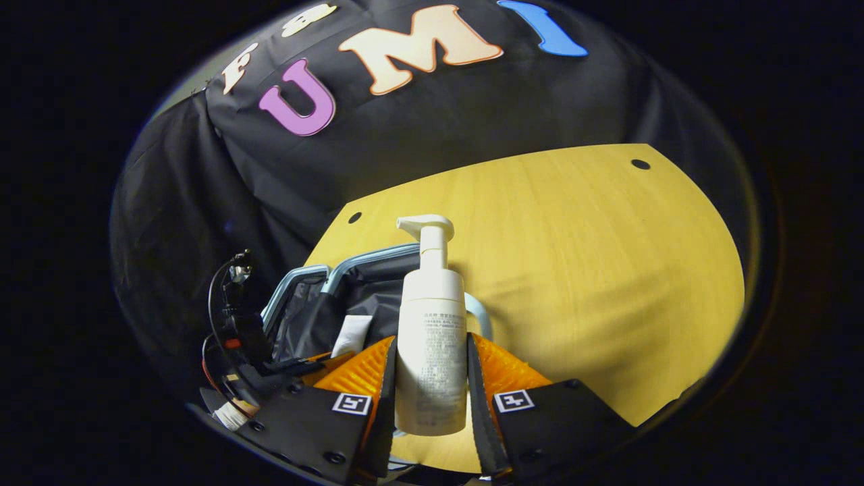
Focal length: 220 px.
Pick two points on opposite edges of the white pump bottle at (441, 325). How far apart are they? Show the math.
Physical size ~ 4.3 cm
Edge pixels: (398, 325), (467, 325)
Size in pixels = 467 - 398 = 69 px
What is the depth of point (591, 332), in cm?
19.7
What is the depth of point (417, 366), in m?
0.107
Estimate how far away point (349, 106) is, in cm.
45.5
